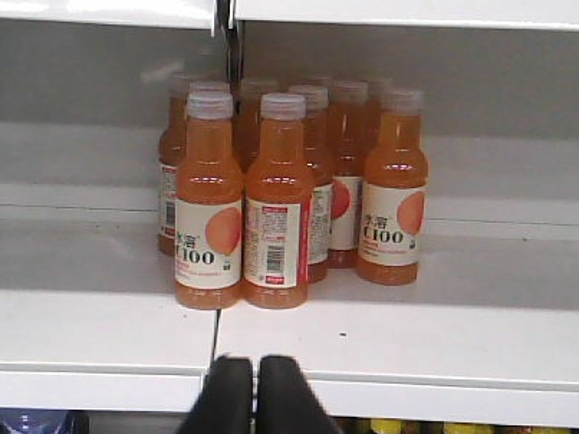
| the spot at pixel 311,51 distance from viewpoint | 82.1 centimetres |
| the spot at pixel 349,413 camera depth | 56.0 centimetres |
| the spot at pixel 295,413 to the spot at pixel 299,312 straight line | 56.8 centimetres |
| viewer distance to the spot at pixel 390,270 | 72.4 centimetres |
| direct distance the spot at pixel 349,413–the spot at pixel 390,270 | 19.9 centimetres |
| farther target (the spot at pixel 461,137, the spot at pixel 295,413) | The spot at pixel 461,137 |
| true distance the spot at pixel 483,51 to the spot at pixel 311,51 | 19.3 centimetres |
